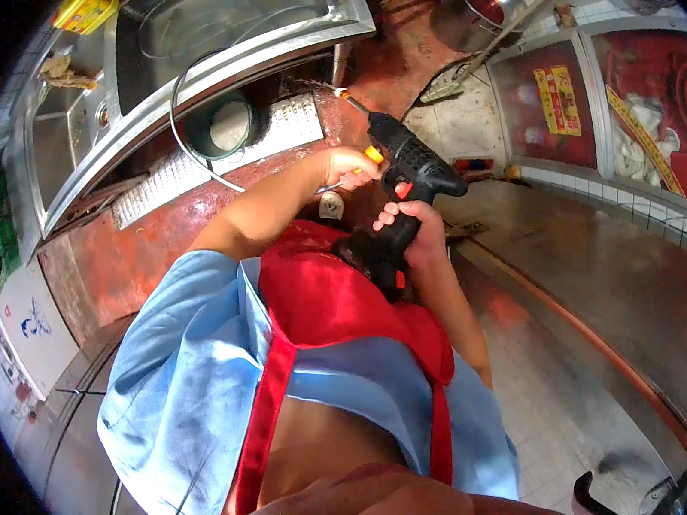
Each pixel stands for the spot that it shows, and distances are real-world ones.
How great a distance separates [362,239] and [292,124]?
94.0 cm

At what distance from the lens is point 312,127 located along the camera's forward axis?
1089 mm

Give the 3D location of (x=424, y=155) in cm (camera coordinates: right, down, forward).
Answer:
(11.3, -14.7, 34.4)

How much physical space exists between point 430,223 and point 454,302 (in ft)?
0.383

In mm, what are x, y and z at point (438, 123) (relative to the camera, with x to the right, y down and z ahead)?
(497, -732, 1231)

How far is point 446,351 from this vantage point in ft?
0.800

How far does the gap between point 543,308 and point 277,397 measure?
364 millimetres

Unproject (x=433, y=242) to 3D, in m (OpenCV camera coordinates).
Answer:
(0.121, -0.021, 0.340)

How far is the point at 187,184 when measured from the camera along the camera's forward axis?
1.148 m

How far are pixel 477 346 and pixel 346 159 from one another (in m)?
0.356

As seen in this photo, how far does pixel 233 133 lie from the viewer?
1022mm

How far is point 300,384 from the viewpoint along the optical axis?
0.164 metres

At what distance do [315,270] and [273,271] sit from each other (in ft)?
0.128

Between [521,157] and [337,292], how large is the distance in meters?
1.475

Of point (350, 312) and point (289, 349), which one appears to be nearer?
point (289, 349)

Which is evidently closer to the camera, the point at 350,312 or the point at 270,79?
the point at 350,312

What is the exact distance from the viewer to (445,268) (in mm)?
345

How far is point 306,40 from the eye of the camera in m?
0.344

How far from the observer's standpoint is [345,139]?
3.683ft

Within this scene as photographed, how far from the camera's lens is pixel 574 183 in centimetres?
88.1
